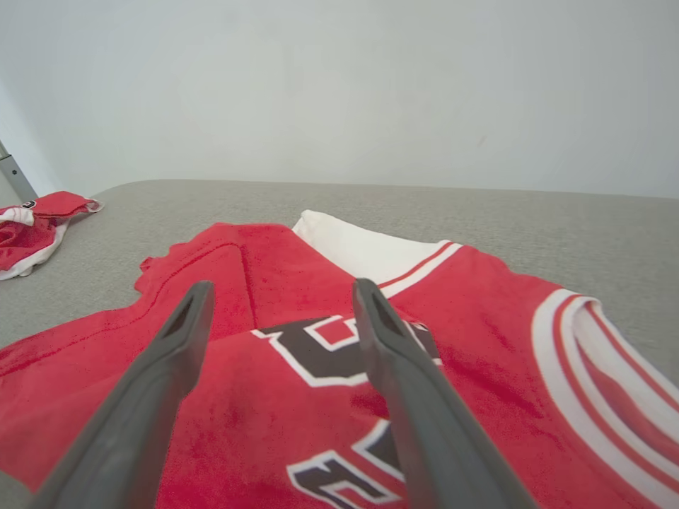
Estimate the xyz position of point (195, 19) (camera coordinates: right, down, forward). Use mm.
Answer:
(-229, -377, 549)

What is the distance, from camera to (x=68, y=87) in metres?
0.725

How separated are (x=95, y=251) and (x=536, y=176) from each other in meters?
0.543

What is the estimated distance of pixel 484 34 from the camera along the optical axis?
438 millimetres

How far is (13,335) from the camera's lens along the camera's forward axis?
0.236 metres

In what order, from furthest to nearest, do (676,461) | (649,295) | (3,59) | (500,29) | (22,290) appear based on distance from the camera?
(3,59) > (500,29) > (22,290) > (649,295) > (676,461)

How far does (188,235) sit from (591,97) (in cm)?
47.2

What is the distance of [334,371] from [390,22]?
1.586 feet

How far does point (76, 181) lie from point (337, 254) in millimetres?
1002

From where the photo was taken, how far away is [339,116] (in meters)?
0.548

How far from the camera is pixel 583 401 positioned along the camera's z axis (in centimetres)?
15.2

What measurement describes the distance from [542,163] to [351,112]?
0.878 feet

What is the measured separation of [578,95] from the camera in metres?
0.435

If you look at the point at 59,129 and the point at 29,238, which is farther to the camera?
the point at 59,129

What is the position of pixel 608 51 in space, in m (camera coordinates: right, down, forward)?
(0.286, -0.217, 0.406)

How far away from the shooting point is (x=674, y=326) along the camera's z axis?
184 millimetres

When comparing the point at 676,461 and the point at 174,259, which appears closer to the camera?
the point at 676,461

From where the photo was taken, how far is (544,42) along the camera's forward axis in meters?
0.422

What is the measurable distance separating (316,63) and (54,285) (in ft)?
1.466

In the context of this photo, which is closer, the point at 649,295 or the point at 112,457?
the point at 112,457

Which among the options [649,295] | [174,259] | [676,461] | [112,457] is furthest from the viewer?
[174,259]

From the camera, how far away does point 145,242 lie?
322mm

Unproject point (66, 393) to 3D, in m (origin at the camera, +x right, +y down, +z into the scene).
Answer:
(-0.163, 0.083, 0.180)
